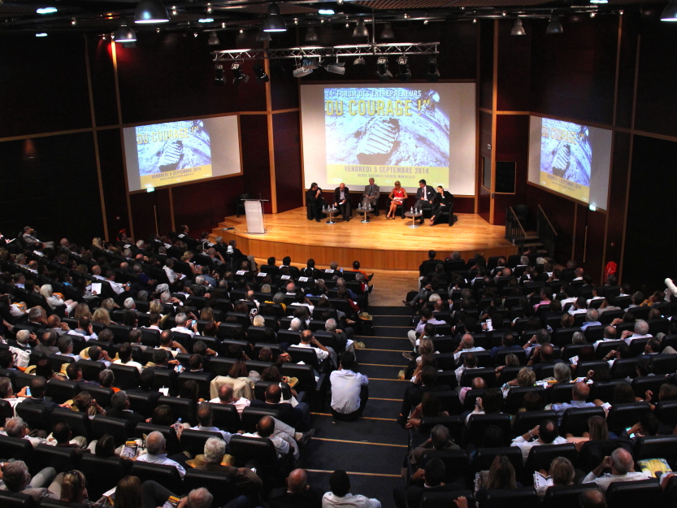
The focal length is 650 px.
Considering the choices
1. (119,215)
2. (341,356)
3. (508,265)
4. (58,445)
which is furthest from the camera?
(119,215)

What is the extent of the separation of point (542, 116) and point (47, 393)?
11774mm

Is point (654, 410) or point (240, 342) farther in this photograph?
point (240, 342)

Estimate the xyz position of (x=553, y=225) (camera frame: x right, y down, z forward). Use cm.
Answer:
(468, -62, 1413)

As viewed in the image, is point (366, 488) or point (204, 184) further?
point (204, 184)

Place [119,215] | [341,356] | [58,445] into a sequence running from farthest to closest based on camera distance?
[119,215] > [341,356] > [58,445]

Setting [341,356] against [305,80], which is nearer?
[341,356]

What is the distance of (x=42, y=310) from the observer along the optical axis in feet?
27.1

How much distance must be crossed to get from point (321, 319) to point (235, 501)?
4.37 m

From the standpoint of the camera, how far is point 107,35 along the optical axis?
1439cm

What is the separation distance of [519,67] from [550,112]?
150cm

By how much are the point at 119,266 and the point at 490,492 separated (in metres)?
8.95

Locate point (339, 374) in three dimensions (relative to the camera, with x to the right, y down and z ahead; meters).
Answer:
(0.01, 1.27, 6.82)

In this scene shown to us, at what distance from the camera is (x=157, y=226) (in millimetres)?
16319

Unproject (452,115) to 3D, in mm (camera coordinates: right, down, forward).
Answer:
(2899, -3541, 16495)

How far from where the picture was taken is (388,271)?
14.0 meters

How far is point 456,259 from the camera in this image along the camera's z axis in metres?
11.8

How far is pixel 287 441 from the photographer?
18.0ft

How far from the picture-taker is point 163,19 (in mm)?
5630

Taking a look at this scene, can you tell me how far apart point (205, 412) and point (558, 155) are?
1080 centimetres

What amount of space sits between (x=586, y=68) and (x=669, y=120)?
283 cm

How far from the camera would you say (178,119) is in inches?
647

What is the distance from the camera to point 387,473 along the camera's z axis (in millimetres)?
6083
